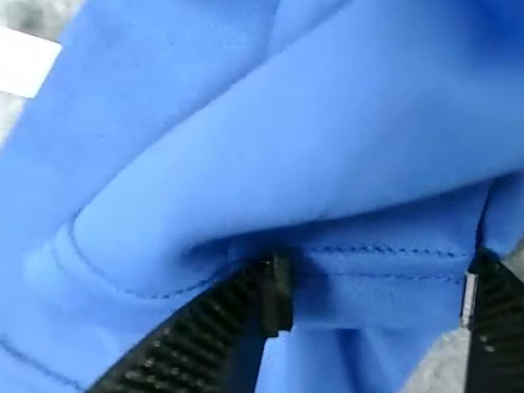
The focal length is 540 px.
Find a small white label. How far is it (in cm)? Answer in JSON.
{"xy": [12, 59], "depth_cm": 13.6}
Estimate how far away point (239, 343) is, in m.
0.100
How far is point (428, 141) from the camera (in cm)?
10.9
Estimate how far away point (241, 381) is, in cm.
10.2
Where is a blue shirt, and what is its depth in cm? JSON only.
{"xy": [397, 78], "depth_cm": 10.7}
